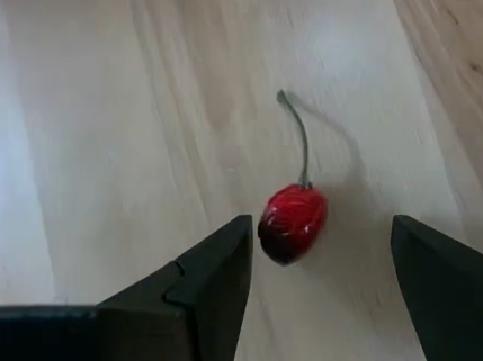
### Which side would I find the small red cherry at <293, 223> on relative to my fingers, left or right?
left

